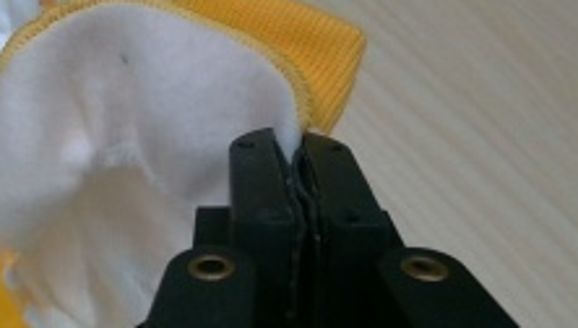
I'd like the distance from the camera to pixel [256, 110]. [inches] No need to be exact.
4 in
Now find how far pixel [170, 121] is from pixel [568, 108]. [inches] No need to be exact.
9 in
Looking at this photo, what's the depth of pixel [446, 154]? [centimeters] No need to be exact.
25 cm
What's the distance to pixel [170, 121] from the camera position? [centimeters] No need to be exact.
10 cm
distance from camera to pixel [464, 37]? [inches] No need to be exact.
11 in
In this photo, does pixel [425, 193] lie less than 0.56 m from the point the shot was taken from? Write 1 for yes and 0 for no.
1
